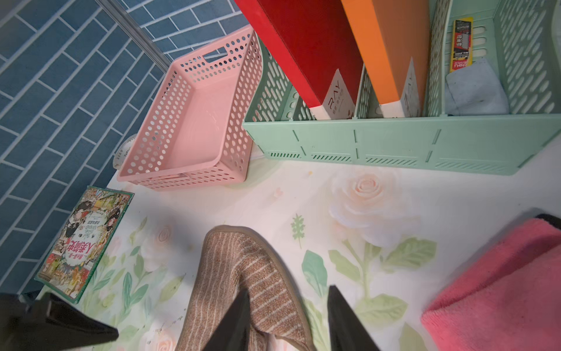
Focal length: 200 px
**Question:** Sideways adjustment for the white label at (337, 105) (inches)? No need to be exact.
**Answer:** 3 in to the right

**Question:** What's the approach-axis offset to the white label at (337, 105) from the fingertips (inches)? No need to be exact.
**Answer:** 8 in

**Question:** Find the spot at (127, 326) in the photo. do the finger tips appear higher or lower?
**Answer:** higher

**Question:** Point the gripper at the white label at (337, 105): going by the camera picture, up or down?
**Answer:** up

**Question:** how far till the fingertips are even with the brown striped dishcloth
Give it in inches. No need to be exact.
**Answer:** 6 in

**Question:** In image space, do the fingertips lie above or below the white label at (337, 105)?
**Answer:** below

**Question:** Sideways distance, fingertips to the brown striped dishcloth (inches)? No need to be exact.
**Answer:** 3 in to the left

